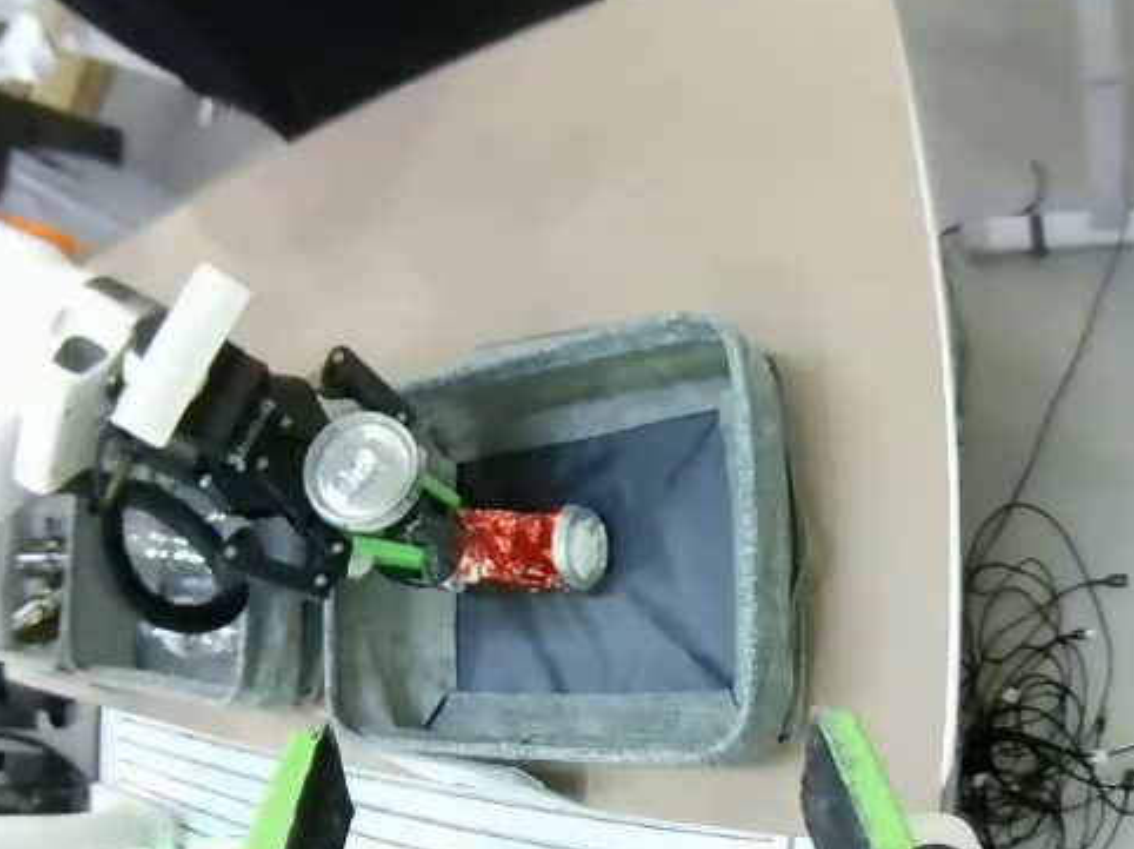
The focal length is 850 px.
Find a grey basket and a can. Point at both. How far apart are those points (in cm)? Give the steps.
Grey basket: pixel (615, 379), depth ≈ 49.8 cm
Can: pixel (521, 551), depth ≈ 48.6 cm
Gap across the image ≈ 11.4 cm
Depth gap = 49.8 - 48.6 = 1.2 cm
Total distance = sqrt(gap across the image^2 + depth gap^2) = sqrt(11.4^2 + 1.2^2) = 11.5 cm
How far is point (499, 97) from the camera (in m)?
0.646
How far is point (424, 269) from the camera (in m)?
0.660
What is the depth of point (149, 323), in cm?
36.7
